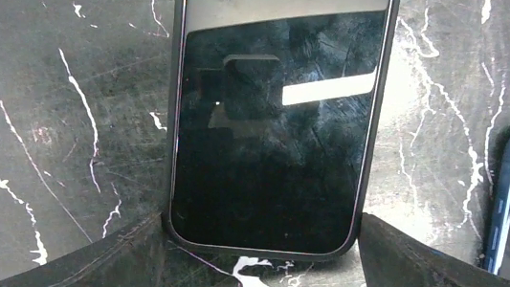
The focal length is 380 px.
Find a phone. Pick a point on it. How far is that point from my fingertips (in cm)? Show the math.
Where the fingertips would meet: at (261, 222), depth ≈ 14.9 cm
Phone: at (285, 25), depth ≈ 12.5 cm
Forward = object depth - fingertip depth = 12.5 - 14.9 = -2.4 cm
Right of the fingertips ≈ 0.8 cm
Down from the fingertips ≈ -6.9 cm
Straight-line distance = √(forward² + right² + down²) = √((-2.4)² + 0.8² + (-6.9)²) = 7.3 cm
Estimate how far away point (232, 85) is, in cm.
12.8
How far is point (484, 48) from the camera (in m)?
0.144
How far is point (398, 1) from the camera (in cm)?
12.5
